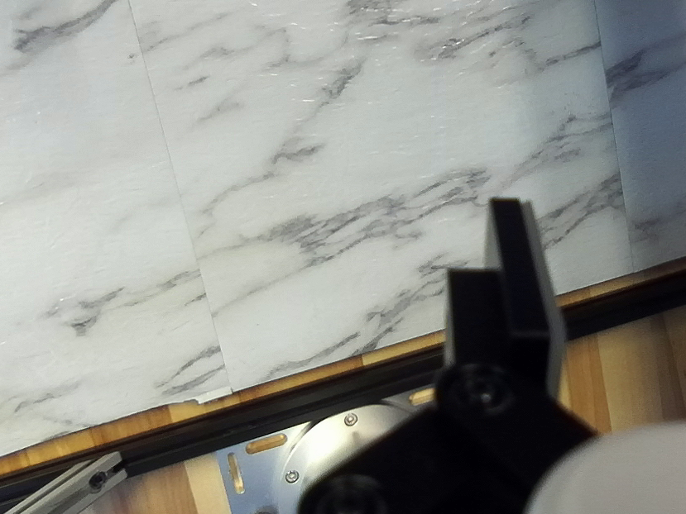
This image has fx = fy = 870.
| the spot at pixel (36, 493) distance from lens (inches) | 21 |
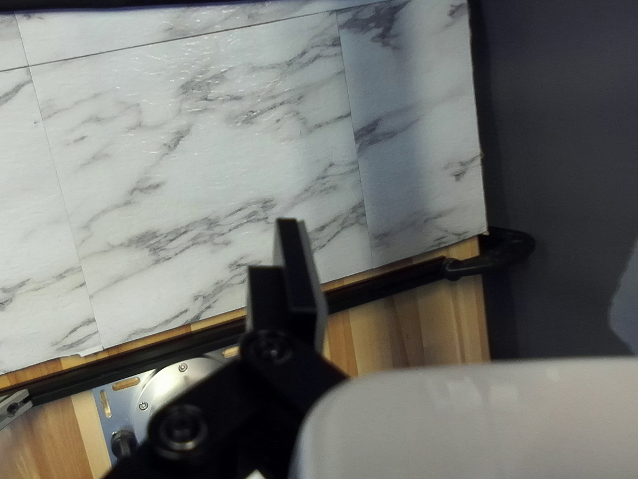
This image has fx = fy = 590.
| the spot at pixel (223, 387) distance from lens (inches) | 4 |
